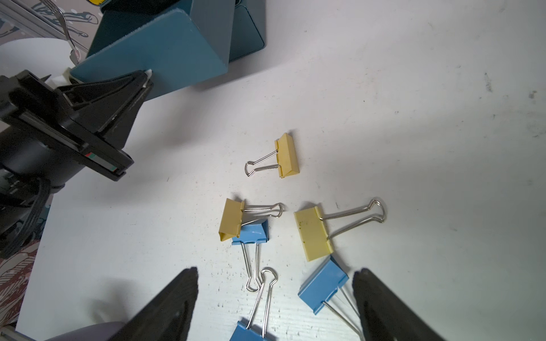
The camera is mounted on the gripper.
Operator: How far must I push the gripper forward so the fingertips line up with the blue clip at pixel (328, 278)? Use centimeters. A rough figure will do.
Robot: 7 cm
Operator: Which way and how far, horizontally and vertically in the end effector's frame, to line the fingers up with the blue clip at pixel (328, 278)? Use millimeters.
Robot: 56 mm right; 97 mm down
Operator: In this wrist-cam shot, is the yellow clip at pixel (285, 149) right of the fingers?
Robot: Yes
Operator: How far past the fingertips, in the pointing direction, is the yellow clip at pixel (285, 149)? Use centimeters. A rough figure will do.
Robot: 18 cm
